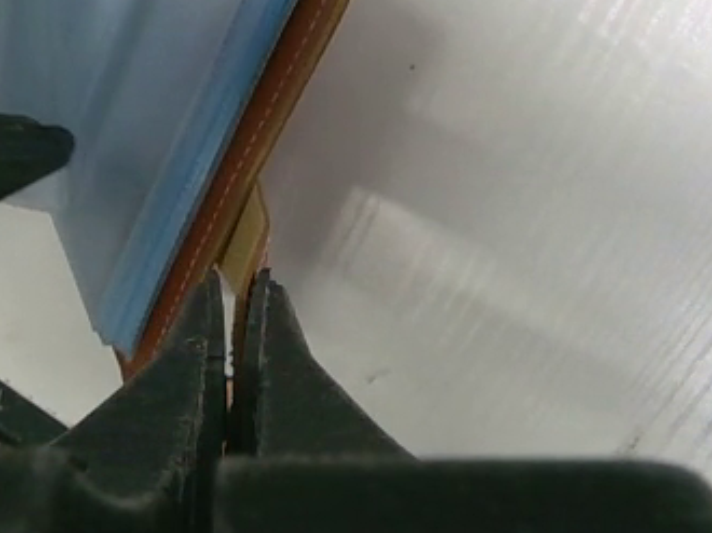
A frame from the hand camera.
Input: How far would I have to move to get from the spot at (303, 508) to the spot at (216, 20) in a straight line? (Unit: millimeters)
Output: 147 millimeters.
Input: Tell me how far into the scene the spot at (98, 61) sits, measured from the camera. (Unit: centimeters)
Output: 19.4 centimeters.
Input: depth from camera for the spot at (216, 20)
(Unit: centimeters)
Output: 16.6 centimeters.
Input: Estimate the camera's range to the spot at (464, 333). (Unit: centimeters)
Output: 21.4 centimeters.
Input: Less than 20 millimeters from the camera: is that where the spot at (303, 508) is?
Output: No.
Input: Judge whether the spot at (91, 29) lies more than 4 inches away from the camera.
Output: Yes.
